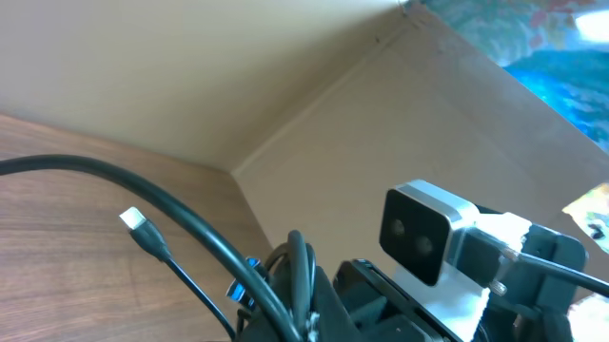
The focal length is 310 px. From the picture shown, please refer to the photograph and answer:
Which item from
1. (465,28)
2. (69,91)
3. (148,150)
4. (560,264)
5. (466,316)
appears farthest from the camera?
(465,28)

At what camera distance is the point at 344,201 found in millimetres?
881

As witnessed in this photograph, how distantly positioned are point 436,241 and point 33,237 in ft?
1.74

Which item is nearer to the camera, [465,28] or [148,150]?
[148,150]

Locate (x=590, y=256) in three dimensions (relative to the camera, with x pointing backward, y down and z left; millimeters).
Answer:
(-625, 173, -585)

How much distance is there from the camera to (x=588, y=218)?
2.087ft

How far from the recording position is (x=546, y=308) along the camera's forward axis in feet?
0.60

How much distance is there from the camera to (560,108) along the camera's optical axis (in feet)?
6.21

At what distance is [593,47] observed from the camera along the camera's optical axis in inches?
73.76

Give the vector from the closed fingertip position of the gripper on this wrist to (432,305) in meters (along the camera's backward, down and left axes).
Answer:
(-0.064, 0.036, -0.067)

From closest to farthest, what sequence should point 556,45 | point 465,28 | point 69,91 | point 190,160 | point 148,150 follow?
point 69,91 → point 148,150 → point 190,160 → point 556,45 → point 465,28

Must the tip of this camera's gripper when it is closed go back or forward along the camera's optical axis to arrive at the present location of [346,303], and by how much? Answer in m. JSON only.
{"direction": "forward", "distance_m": 0.062}

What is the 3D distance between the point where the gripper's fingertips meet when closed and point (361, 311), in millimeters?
74

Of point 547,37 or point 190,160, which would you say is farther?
point 547,37

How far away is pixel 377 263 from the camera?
81.5 centimetres

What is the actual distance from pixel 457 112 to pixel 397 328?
0.76 m

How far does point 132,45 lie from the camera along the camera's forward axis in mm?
556

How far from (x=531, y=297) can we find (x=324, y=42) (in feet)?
2.47

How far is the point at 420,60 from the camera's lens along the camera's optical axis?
2.742 feet

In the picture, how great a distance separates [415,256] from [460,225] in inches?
1.27

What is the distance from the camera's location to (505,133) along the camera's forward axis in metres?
0.72

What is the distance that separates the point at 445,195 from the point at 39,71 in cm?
64.8

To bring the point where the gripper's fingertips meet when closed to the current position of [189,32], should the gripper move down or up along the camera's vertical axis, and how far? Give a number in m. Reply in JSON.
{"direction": "up", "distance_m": 0.304}

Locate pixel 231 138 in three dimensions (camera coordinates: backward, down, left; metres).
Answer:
(-0.912, -0.099, 0.217)

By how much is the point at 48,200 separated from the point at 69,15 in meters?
0.29

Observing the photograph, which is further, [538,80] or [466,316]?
[538,80]

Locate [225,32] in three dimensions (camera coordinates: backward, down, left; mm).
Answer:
(-636, -288, 164)
